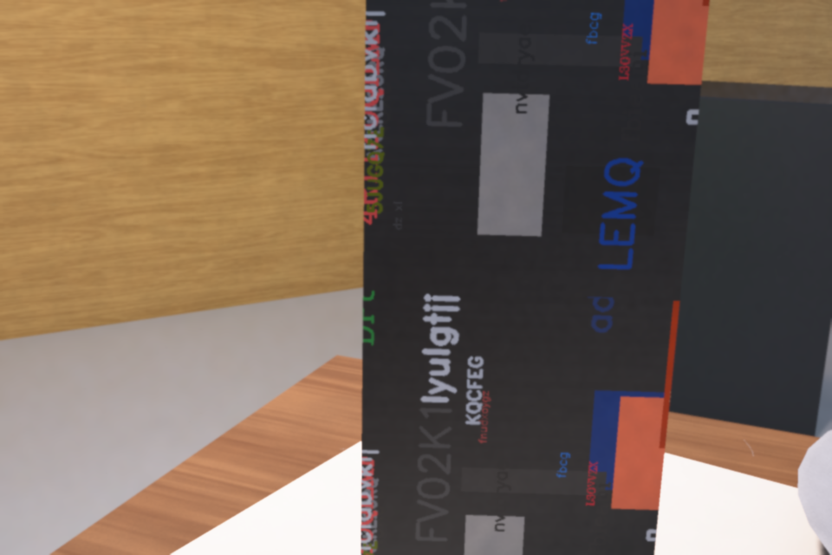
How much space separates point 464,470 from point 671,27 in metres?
0.11

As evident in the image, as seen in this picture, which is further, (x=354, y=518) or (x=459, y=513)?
(x=354, y=518)

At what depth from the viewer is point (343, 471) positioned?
37.7 centimetres

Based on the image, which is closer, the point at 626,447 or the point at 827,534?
the point at 626,447

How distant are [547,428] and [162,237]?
8.912ft

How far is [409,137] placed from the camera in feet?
0.69

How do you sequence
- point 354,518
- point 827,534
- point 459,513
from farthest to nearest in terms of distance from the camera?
point 354,518, point 827,534, point 459,513

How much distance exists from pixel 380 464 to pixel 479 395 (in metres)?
0.03

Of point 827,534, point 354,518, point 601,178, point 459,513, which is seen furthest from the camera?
point 354,518

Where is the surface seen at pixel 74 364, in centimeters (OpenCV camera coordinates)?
(-85.1, 21.7, 251.8)

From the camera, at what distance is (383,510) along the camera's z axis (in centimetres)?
23.4

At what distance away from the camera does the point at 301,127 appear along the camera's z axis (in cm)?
297.7

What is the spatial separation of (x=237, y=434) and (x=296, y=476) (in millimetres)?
45

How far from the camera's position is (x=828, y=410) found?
2.35 meters

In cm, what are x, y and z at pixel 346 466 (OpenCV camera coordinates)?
(-2.6, 7.1, 38.1)

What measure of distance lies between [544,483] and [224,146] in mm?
2729

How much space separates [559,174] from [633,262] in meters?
0.03

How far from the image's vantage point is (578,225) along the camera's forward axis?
0.705ft

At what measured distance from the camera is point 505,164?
0.694 feet

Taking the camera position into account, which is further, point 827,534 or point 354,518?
point 354,518

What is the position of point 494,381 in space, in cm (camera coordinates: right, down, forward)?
(1.8, 2.3, 22.5)

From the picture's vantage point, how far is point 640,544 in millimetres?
235

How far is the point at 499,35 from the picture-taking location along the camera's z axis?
204 mm
